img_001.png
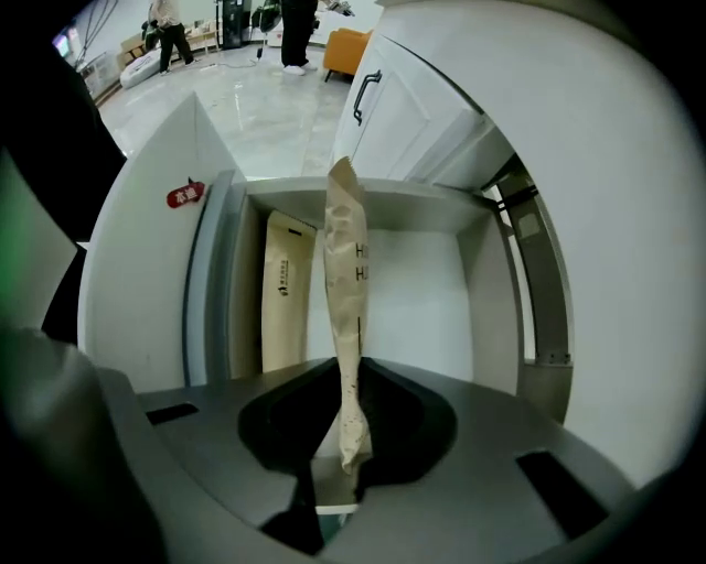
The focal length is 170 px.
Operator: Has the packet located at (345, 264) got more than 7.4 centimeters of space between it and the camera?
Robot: Yes.
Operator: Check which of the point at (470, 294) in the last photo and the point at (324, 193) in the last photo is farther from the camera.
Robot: The point at (470, 294) in the last photo.
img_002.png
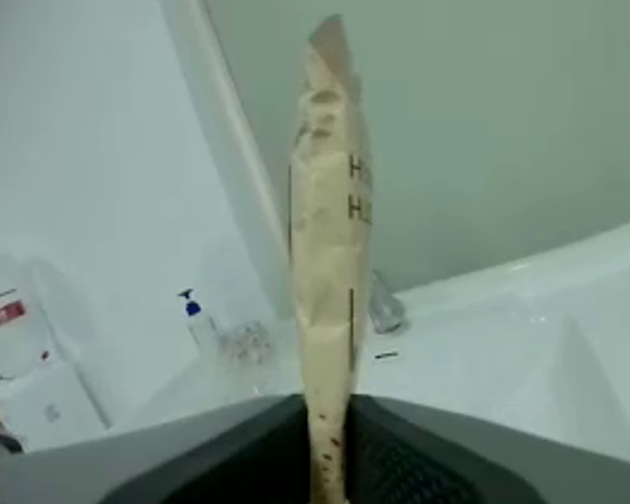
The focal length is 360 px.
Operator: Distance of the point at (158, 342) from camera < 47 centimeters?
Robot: No.
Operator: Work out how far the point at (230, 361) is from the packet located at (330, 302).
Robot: Approx. 71.6 centimeters.
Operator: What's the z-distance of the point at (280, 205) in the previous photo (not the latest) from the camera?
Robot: Approx. 13.1 centimeters.
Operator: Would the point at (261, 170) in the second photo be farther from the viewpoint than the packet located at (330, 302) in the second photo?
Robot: Yes.
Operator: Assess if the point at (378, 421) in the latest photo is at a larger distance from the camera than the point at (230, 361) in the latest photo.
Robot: No.
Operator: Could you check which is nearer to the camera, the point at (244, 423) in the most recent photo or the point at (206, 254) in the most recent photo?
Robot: The point at (244, 423) in the most recent photo.
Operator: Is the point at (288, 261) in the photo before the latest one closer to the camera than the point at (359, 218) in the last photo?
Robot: No.
